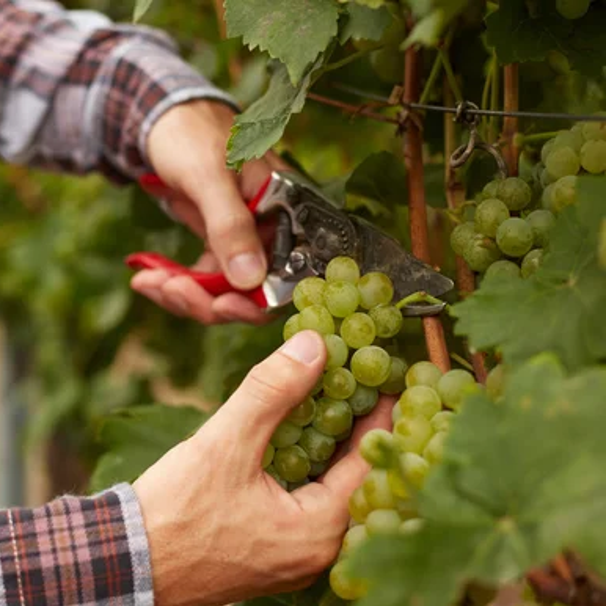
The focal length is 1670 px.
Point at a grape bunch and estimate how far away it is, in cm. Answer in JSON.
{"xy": [344, 366], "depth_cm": 92.6}
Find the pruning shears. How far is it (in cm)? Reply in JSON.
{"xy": [311, 247], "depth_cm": 103.5}
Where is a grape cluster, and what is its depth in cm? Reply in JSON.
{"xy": [408, 474], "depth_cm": 82.1}
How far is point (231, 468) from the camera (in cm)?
89.3
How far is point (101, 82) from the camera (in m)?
1.290
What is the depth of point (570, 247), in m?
0.819
